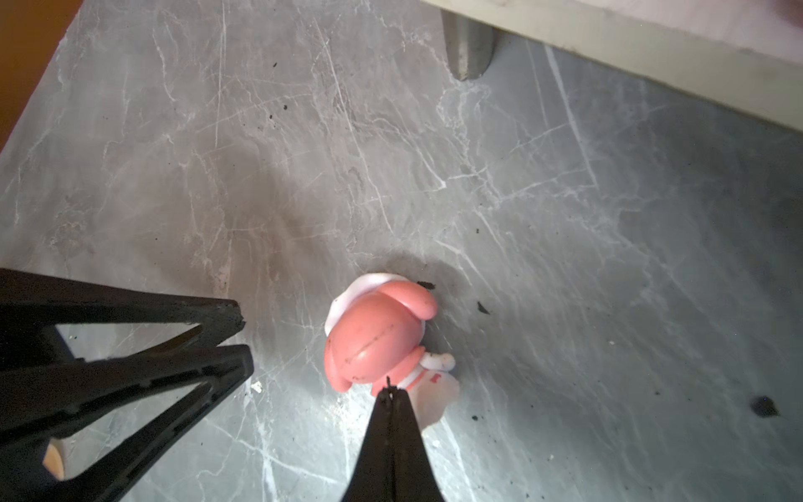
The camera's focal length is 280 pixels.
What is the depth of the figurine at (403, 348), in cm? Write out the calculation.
Physical size: about 6.0 cm
Edge pixels: (328, 314), (449, 370)
Apparent size = sqrt((449 - 328)^2 + (370 - 314)^2) = 133 px
Distance from the camera = focal length * physical size / apparent size = 280 * 6.0 / 133 = 12.6 cm
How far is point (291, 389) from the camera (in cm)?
15.9
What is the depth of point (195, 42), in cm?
23.1
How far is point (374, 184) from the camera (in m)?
0.163
